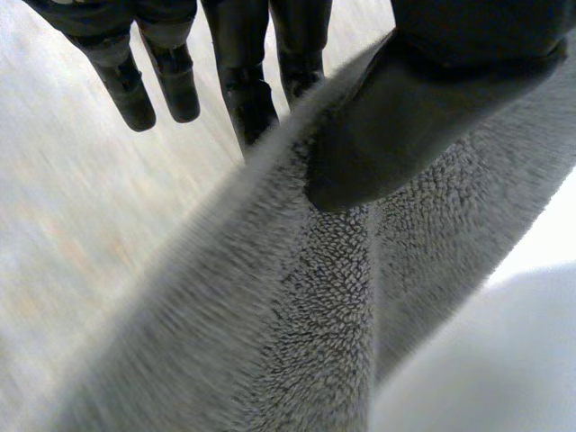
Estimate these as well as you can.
Q: What distance is the spot at pixel [189, 137] from the camera at? I need it in cm.
A: The depth is 62.3 cm.
Q: Tell me the distance from the viewpoint to the spot at pixel [80, 205]. I need it in cm.
A: It's about 55.3 cm away.
Q: depth from camera for the spot at pixel [22, 123]
I need it in cm.
A: About 55.2 cm from the camera.
Q: Estimate how far from the lens the spot at pixel [58, 328] is. I need it in cm.
A: Around 51.5 cm.
Q: what depth is the spot at pixel [171, 190] at
I need it in cm.
A: Roughly 59.6 cm from the viewpoint.
Q: What is the distance between the camera and the spot at pixel [463, 337]? I need it in cm.
A: The camera is 49.1 cm from the spot at pixel [463, 337].
Q: What depth would a depth sensor at the camera report for the spot at pixel [76, 218]? I need it in cm.
A: That's 54.8 cm.
